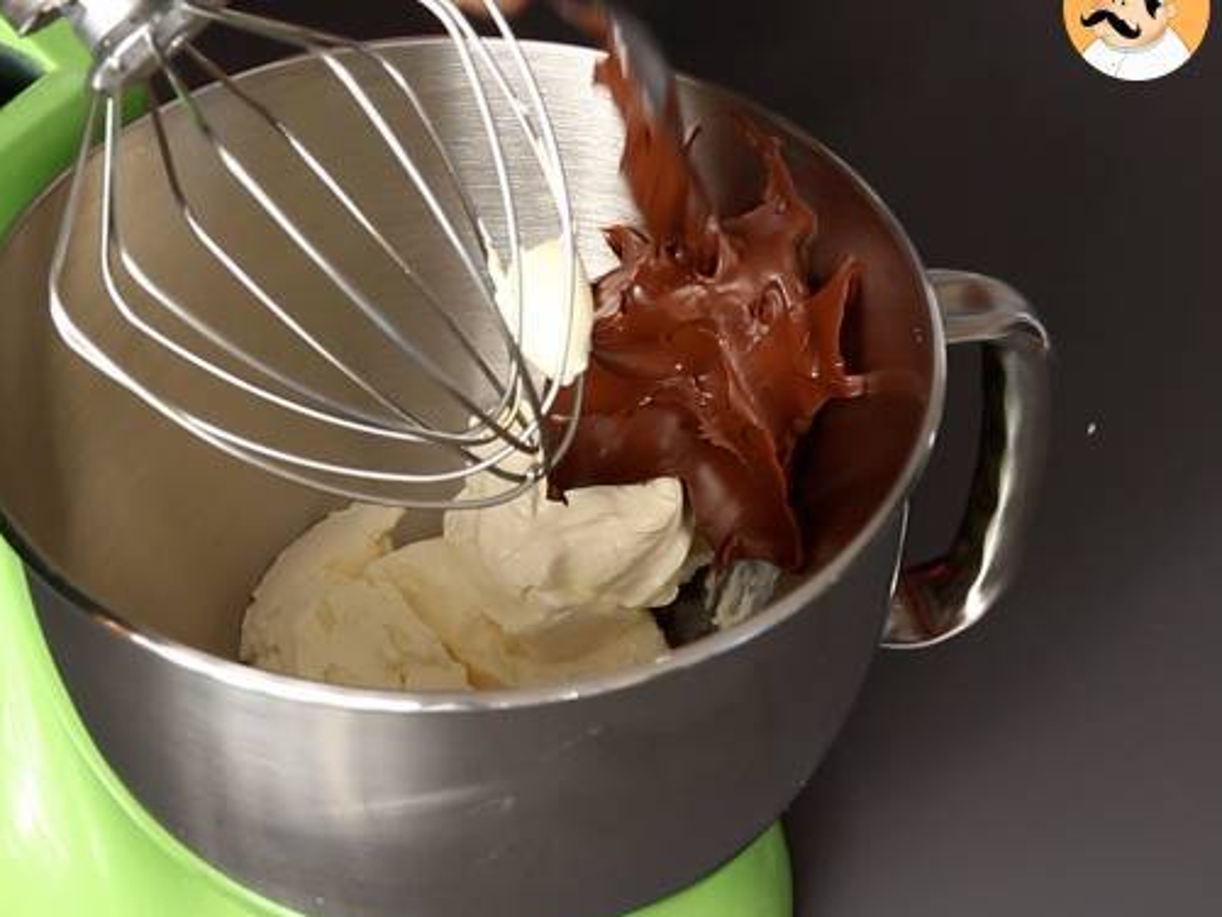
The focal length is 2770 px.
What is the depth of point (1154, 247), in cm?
92.6
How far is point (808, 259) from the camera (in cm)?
67.8
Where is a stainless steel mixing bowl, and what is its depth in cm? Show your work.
Location: (474, 759)
Endpoints: (35, 598), (1015, 532)
Span in pixels = √((1015 - 35)² + (598 - 532)²) = 982 px
True span ≈ 21.5 cm
Depth = focal length · true span / span in pixels = 2770 · 21.5 / 982 = 60.6 cm
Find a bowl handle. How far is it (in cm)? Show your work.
Location: (996, 474)
Endpoints: (952, 635), (1011, 289)
Span in pixels = √((1011 - 952)² + (635 - 289)²) = 351 px
True span ≈ 8.6 cm
Depth = focal length · true span / span in pixels = 2770 · 8.6 / 351 = 67.9 cm
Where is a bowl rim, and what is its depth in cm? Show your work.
Location: (479, 696)
Endpoints: (25, 557), (940, 418)
Span in pixels = √((940 - 25)² + (557 - 418)²) = 925 px
True span ≈ 18.8 cm
Depth = focal length · true span / span in pixels = 2770 · 18.8 / 925 = 56.3 cm
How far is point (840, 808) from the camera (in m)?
0.78
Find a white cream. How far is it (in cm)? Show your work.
Location: (476, 593)
Endpoints: (242, 627), (696, 559)
Span in pixels = √((696 - 242)² + (627 - 559)²) = 459 px
True span ≈ 11.7 cm
Depth = focal length · true span / span in pixels = 2770 · 11.7 / 459 = 70.6 cm
